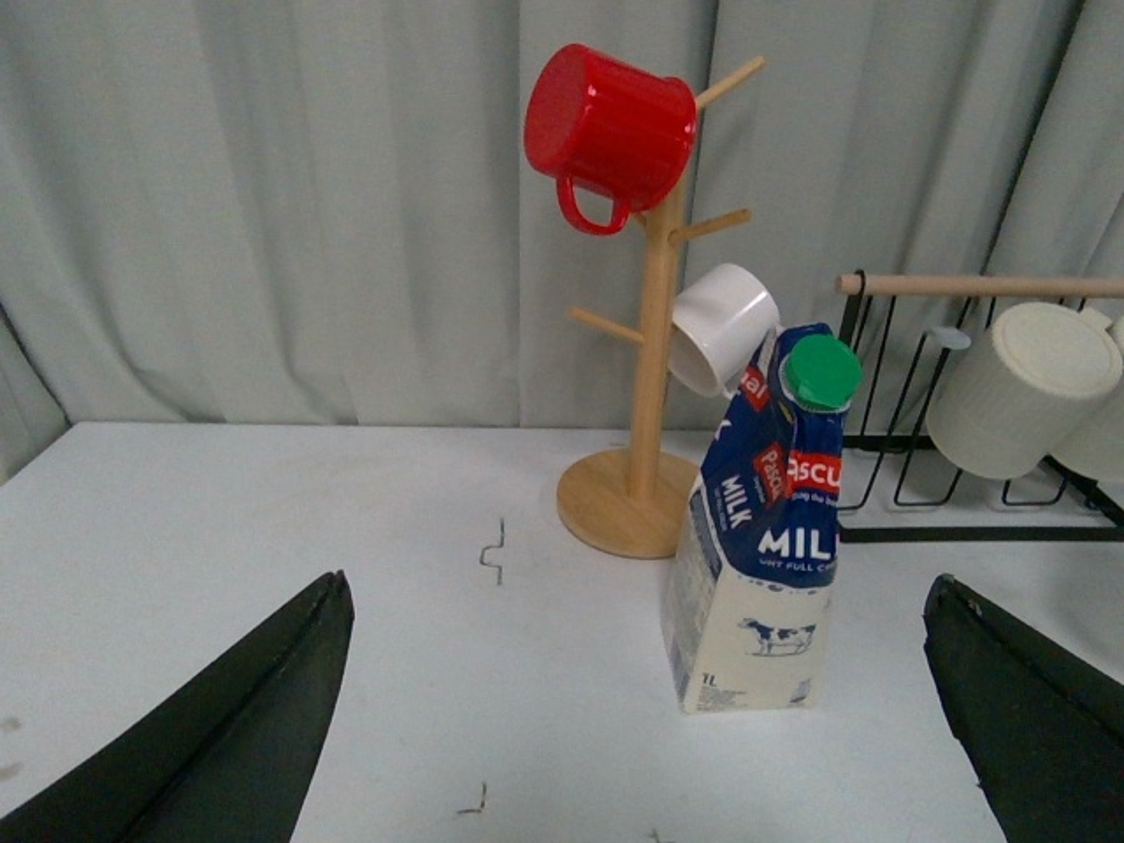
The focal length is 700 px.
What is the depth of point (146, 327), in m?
0.553
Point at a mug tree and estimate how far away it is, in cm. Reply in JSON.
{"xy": [654, 350], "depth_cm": 45.0}
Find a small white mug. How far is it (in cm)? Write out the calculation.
Pixel: (720, 324)
Edge pixels: (681, 382), (751, 274)
Span in the image = sqrt((751 - 681)**2 + (382 - 274)**2) = 129 px
Real span ~ 8.6 cm
Depth = focal length * real span / span in the image = 700 * 8.6 / 129 = 46.7 cm
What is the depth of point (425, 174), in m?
0.476
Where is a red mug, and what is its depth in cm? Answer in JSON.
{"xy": [605, 125], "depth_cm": 34.2}
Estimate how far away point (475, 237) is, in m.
0.505
